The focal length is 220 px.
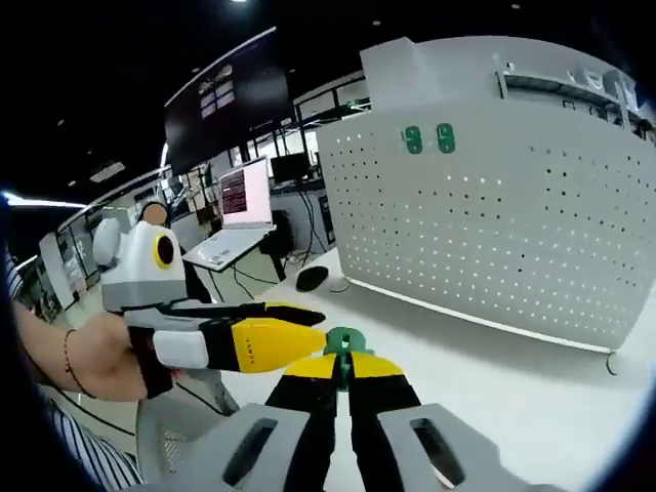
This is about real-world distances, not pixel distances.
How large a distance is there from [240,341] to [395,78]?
310.6cm

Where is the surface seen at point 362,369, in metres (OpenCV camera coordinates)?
(0.010, 0.053, 0.087)

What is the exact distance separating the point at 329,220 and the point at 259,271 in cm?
98.4

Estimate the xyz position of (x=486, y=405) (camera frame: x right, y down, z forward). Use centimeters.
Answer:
(20.4, 21.6, 19.2)

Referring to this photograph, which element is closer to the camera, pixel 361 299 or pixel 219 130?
pixel 361 299

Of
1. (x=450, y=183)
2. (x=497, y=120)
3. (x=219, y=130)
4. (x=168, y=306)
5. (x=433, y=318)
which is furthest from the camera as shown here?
(x=219, y=130)

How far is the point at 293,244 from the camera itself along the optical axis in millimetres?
2689

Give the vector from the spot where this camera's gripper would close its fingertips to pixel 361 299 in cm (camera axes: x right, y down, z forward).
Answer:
(3.5, 5.4, 35.0)

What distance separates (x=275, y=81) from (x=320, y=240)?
80.07 inches

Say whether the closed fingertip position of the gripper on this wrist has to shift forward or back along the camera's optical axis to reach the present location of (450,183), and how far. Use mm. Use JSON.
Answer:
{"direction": "forward", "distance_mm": 155}

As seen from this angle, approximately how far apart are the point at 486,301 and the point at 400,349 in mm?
175

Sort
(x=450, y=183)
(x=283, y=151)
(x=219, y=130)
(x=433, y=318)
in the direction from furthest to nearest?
(x=283, y=151) → (x=219, y=130) → (x=433, y=318) → (x=450, y=183)

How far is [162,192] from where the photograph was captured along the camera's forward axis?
150.46 inches

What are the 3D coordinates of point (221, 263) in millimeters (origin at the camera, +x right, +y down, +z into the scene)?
(-328, 35, 535)

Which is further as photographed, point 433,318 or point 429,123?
point 433,318

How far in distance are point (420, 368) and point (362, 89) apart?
392.1 cm

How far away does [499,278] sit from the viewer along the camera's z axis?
28.1 cm

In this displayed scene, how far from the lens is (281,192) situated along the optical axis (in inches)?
102.94

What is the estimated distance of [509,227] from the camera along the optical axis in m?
0.241

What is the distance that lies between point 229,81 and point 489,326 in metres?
0.926

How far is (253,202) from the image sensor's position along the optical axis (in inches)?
27.57

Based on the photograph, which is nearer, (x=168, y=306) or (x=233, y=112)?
(x=168, y=306)

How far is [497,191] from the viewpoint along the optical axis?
0.774ft

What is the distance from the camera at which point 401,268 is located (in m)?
0.418

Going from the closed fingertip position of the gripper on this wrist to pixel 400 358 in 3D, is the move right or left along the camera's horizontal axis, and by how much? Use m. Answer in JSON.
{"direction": "right", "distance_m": 0.087}

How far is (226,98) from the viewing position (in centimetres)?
47.9

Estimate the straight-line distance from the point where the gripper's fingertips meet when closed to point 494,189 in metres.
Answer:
0.271
